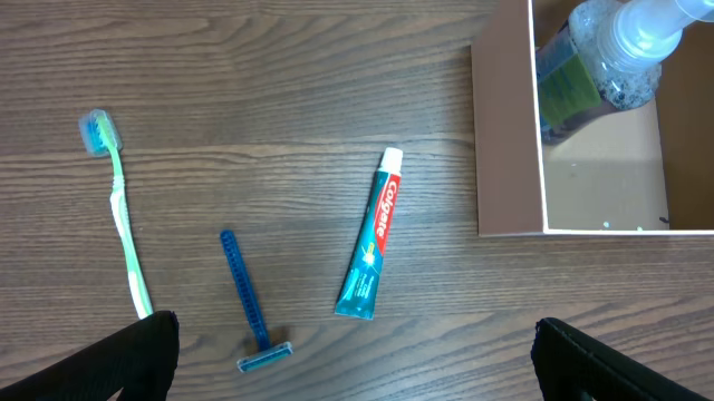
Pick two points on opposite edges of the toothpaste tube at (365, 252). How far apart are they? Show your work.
Physical span ~ 14.3 cm
Opposite edges: (353, 316), (387, 149)
Span in the image = sqrt((387 - 353)**2 + (316 - 149)**2) = 170 px
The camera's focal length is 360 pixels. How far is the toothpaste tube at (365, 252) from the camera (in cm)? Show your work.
Distance from the camera = focal length * physical span / span in the image = 360 * 14.3 / 170 = 30.3 cm
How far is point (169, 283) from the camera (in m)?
0.303
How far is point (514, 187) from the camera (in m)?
0.260
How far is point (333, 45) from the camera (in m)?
0.338
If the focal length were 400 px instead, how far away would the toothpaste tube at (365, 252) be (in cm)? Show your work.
Distance from the camera = focal length * physical span / span in the image = 400 * 14.3 / 170 = 33.6 cm
